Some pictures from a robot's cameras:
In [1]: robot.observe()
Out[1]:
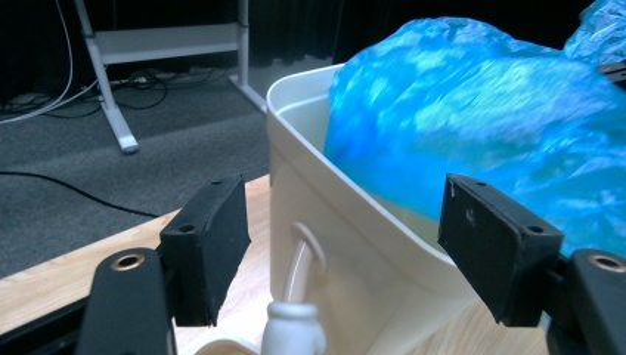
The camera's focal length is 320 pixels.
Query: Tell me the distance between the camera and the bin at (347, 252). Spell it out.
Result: Eighteen centimetres
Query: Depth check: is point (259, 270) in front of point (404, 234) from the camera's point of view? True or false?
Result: False
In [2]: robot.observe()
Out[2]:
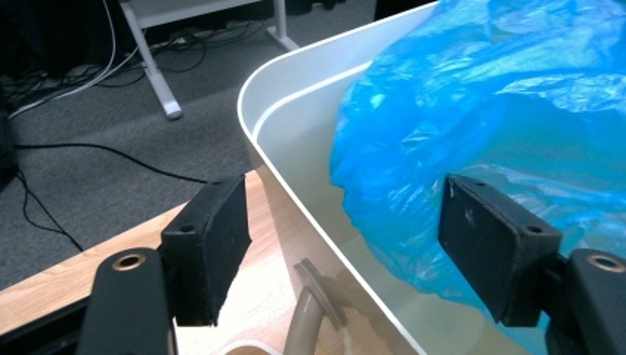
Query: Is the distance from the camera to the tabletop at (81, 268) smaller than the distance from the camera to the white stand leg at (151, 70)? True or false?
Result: True
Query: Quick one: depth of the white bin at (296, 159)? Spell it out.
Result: Eighteen centimetres
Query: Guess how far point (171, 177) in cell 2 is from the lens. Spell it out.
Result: One hundred twenty-six centimetres
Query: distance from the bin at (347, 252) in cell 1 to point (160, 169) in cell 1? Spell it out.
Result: One hundred forty centimetres
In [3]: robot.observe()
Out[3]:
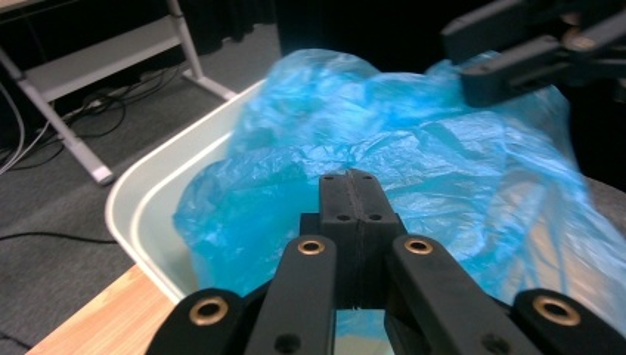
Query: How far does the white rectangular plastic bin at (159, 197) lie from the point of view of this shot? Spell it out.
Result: Twenty centimetres
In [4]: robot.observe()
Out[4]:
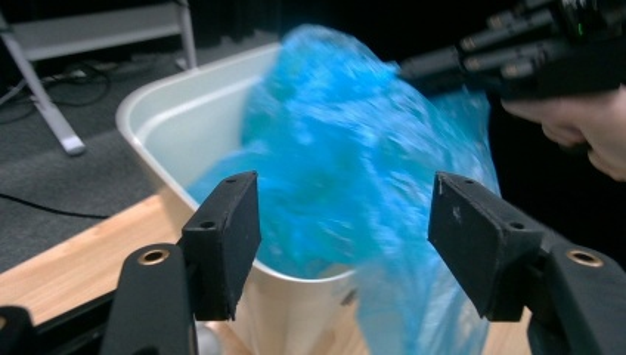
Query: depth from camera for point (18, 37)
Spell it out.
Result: One hundred thirty-two centimetres
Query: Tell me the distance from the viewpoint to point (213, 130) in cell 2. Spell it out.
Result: One hundred forty-two centimetres
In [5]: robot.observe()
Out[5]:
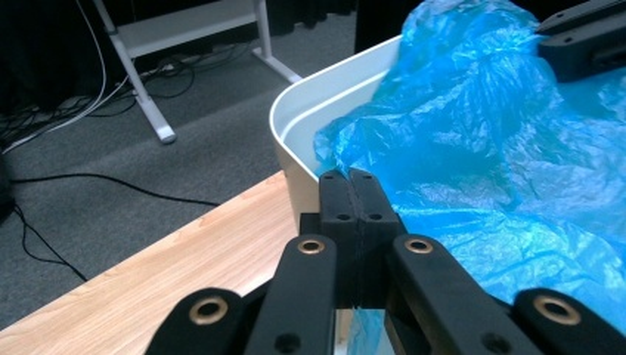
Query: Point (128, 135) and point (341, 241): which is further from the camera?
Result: Point (128, 135)
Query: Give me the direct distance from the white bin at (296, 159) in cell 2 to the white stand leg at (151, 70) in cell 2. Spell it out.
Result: One hundred seventy centimetres
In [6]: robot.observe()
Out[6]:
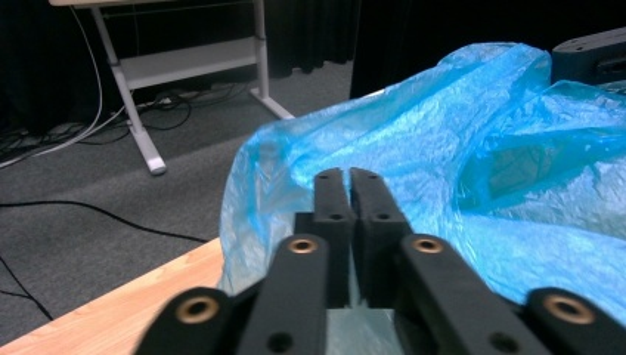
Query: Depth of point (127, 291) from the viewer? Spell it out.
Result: Forty centimetres
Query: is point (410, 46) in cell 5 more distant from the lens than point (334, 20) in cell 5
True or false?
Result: False
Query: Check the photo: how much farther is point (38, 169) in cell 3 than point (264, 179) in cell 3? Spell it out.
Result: One hundred thirty-three centimetres
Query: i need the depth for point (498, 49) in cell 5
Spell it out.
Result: Nineteen centimetres
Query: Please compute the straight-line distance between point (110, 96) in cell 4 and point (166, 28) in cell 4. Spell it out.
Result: Forty-seven centimetres
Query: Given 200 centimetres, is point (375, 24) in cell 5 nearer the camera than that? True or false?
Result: True
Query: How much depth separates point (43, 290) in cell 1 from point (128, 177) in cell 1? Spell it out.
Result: Ninety-six centimetres
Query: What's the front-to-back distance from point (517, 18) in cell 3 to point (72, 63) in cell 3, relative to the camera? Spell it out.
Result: One hundred twenty-eight centimetres
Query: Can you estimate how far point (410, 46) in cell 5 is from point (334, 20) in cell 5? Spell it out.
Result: Two hundred forty-one centimetres
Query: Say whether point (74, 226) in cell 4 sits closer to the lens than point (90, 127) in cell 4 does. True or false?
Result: True
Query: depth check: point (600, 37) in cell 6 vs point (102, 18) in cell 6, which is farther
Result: Point (102, 18) in cell 6
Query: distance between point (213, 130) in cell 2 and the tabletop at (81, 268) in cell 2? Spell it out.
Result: One hundred nine centimetres
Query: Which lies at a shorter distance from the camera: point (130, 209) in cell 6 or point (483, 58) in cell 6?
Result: Point (483, 58) in cell 6
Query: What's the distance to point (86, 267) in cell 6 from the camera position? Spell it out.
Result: One hundred ten centimetres
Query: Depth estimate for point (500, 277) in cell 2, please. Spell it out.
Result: Seven centimetres
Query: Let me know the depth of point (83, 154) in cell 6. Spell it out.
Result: One hundred fifty-four centimetres
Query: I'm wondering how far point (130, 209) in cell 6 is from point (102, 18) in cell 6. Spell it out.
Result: Eighty centimetres
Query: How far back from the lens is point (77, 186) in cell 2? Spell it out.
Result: One hundred twenty-one centimetres
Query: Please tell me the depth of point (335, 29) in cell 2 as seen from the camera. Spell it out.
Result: Two hundred two centimetres
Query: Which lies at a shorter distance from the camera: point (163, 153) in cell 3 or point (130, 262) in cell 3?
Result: Point (163, 153) in cell 3
